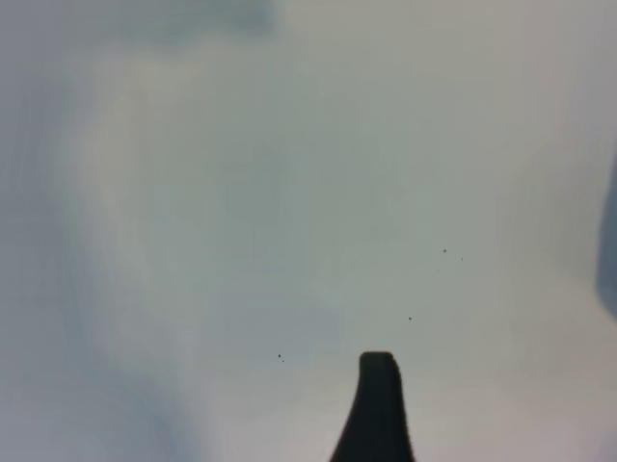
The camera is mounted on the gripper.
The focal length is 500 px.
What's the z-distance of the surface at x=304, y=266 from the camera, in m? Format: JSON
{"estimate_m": 0.324}
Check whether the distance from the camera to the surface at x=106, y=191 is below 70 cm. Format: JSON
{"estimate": true}
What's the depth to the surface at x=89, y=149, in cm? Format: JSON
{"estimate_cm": 29.4}
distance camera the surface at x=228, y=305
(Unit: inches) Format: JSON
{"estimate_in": 12.6}
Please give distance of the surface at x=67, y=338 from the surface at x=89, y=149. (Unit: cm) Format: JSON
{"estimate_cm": 11.6}
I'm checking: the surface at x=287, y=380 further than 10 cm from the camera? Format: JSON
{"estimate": true}
